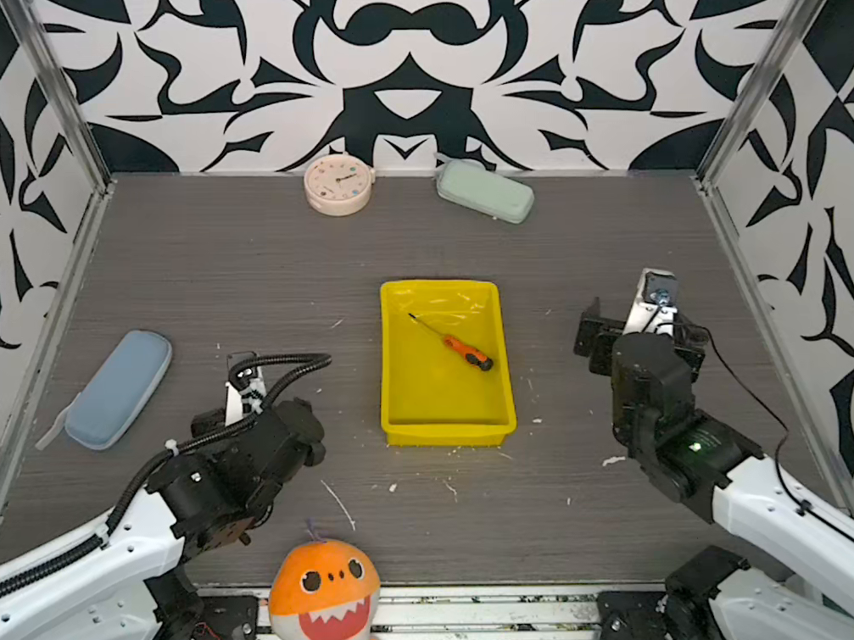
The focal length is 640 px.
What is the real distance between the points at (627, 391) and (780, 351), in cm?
59.3
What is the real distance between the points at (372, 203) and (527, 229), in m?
0.287
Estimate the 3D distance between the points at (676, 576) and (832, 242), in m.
0.564
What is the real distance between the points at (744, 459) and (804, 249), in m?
0.589
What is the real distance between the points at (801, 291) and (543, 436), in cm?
49.2
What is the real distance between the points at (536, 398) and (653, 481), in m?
0.332
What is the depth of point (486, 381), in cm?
95.8
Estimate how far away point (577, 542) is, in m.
0.824
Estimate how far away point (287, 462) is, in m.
0.629
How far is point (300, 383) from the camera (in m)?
0.619
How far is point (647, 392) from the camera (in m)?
0.613
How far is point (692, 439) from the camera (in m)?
0.605
